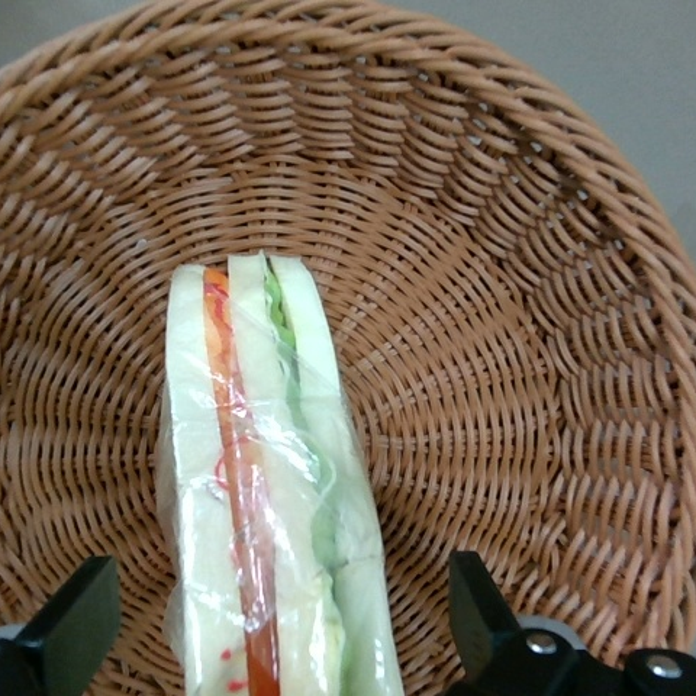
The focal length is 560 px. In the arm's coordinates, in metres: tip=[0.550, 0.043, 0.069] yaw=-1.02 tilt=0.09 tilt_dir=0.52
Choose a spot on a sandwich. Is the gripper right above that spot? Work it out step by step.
Sandwich: at (267, 495)
Spot straight below the gripper: (280, 536)
Error right in the image ≈ -0.001 m
Error up in the image ≈ 0.021 m
Image right, in the arm's axes = (cos(yaw), sin(yaw)) = (cos(-1.02), sin(-1.02)) = (0.523, -0.852)
Image up, in the arm's axes = (-sin(yaw), cos(yaw)) = (0.852, 0.523)
Move = error right * image right + error up * image up = -0.001 * (0.523, -0.852) + 0.021 * (0.852, 0.523) = (0.017, 0.012) m
New position = tip + move = (0.550, 0.043) + (0.017, 0.012) = (0.567, 0.055) m
Length of the move = sqrt(0.017^2 + 0.012^2) = 0.021 m
Lined up (within 0.02 m)? 0.021 >= 0.02, so no
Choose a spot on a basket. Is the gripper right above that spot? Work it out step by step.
Basket: at (535, 290)
Spot straight below the gripper: (280, 536)
Error right in the image ≈ 0.094 m
Error up in the image ≈ 0.073 m
Image right, in the arm's axes = (cos(yaw), sin(yaw)) = (cos(-1.02), sin(-1.02)) = (0.523, -0.852)
Image up, in the arm's axes = (-sin(yaw), cos(yaw)) = (0.852, 0.523)
Move = error right * image right + error up * image up = 0.094 * (0.523, -0.852) + 0.073 * (0.852, 0.523) = (0.111, -0.042) m
New position = tip + move = (0.550, 0.043) + (0.111, -0.042) = (0.661, 0.001) m
Length of the move = sqrt(0.111^2 + (-0.042)^2) = 0.119 m
Lined up (within 0.02 m)? 0.119 >= 0.02, so no
